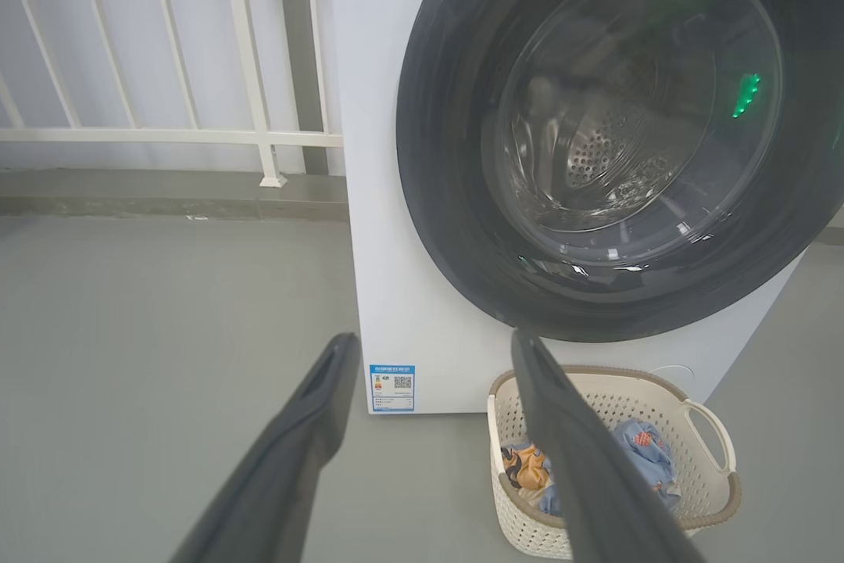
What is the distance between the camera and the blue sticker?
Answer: Looks like 55.5 cm.
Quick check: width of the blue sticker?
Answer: 6.2 cm, roughly.
